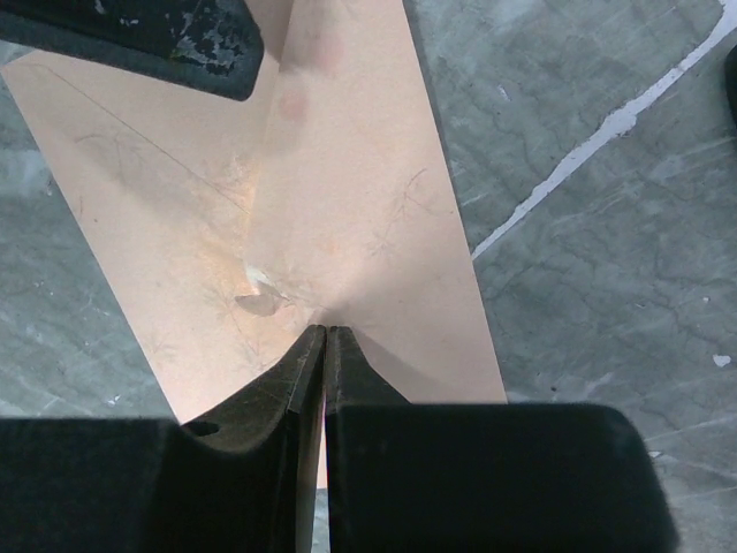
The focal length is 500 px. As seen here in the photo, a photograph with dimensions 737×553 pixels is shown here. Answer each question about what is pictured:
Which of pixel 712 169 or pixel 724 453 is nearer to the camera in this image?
pixel 712 169

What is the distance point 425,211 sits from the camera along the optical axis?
0.445ft

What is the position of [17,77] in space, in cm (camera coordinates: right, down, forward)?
(-10.0, -5.7, 13.7)

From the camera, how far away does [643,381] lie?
146 millimetres

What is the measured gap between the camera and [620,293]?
0.450 ft

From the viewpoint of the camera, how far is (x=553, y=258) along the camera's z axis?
5.36 inches

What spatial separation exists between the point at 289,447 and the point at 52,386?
0.501 feet

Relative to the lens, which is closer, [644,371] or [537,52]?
[537,52]

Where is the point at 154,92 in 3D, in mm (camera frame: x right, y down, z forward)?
(-58, -50, 132)

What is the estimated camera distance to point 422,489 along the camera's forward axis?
1.23 inches

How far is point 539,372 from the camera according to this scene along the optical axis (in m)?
0.150

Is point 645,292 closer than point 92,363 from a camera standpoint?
Yes

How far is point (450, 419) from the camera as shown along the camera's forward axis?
3.4cm

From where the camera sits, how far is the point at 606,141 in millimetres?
123

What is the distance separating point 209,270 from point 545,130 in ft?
0.334

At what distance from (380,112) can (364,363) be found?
63mm

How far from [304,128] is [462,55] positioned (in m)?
0.043
